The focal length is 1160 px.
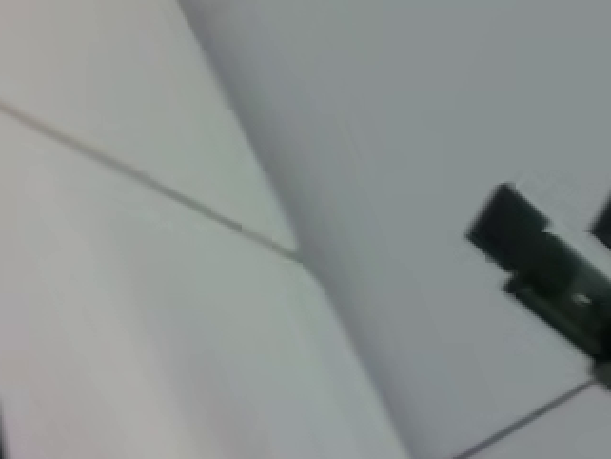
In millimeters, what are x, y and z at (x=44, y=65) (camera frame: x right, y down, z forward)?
(-115, -73, 523)

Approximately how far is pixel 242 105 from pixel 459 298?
203 mm

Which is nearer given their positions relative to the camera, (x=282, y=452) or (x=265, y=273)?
(x=282, y=452)

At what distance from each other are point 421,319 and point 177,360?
0.913 ft

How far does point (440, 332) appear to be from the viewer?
2.356 feet

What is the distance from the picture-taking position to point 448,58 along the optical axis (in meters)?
0.741

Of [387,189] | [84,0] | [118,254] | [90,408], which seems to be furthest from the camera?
[387,189]

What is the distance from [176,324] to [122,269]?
3.5cm

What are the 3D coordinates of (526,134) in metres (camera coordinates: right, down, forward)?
(0.137, -0.059, 0.714)

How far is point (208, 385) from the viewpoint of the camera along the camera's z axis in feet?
1.600

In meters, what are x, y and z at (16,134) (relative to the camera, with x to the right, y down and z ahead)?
(-0.111, -0.037, 0.458)

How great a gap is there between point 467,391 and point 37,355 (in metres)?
0.380

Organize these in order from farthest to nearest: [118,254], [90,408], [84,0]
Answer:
[84,0]
[118,254]
[90,408]

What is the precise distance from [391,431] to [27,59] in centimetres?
32.3

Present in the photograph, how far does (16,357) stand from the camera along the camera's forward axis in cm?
36.7

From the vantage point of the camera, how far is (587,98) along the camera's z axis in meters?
0.703

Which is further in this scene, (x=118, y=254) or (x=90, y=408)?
(x=118, y=254)

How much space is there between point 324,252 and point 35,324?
0.379 meters

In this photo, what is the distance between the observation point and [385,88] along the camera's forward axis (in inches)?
29.73

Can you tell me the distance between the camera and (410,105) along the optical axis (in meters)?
0.747

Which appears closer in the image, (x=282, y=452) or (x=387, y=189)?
(x=282, y=452)

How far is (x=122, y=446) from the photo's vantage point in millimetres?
395

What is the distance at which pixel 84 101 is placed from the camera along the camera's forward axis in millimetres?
543
